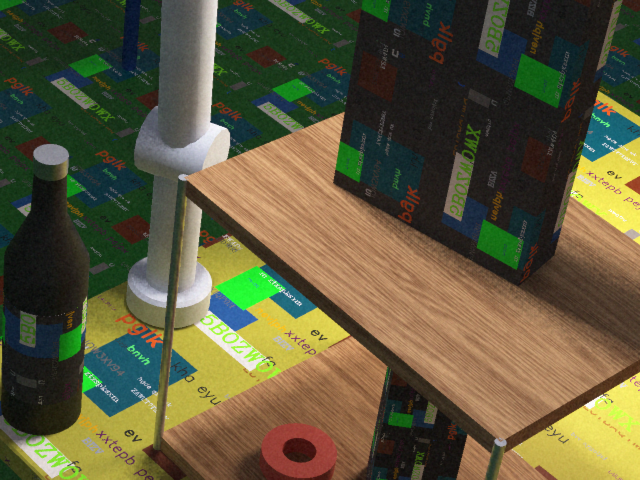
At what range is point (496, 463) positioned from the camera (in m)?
1.301

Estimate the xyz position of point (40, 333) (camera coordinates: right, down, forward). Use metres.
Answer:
(-0.250, 0.084, 1.602)

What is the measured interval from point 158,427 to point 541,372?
451mm

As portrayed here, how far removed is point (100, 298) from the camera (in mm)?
1844

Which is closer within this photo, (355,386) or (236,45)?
(355,386)

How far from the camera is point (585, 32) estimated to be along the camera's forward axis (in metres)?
1.288

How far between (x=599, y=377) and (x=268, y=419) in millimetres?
444

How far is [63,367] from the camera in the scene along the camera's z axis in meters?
1.637

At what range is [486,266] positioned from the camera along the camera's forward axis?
1444mm

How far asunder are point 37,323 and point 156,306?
0.223 m

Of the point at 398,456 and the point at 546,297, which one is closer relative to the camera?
the point at 546,297

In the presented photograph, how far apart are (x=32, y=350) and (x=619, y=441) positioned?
0.588 metres

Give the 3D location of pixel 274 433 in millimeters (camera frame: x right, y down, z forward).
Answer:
(-43, 181, 1673)

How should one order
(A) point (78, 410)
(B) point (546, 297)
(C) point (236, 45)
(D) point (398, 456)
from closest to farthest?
(B) point (546, 297)
(D) point (398, 456)
(A) point (78, 410)
(C) point (236, 45)

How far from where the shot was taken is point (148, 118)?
1.709 m

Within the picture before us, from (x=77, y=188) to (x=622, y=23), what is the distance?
1304 millimetres

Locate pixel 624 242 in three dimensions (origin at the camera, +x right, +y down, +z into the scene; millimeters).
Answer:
(255, 2, 1498)

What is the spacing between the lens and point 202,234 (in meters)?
3.040

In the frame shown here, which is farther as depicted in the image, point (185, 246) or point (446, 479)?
point (185, 246)

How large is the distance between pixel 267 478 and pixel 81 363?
0.203 meters

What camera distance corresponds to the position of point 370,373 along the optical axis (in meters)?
1.782

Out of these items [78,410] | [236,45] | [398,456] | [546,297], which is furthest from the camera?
[236,45]

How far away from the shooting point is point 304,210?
147.7 cm
